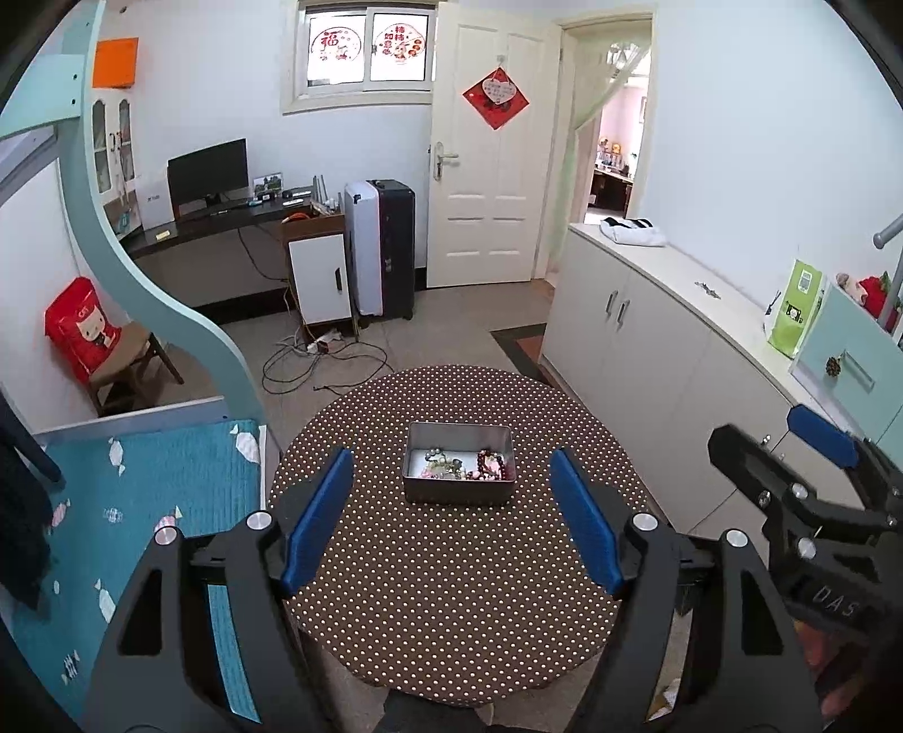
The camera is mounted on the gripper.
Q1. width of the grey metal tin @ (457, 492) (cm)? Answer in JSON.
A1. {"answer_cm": 15.1}

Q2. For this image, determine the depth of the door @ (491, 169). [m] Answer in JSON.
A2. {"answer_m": 1.867}

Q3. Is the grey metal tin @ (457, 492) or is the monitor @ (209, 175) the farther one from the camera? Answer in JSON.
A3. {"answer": "monitor"}

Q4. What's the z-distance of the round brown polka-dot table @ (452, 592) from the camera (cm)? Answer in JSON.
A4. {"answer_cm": 34.1}

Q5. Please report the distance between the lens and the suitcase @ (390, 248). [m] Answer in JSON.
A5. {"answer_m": 1.647}

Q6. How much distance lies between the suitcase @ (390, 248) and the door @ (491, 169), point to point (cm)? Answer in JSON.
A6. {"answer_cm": 82.8}

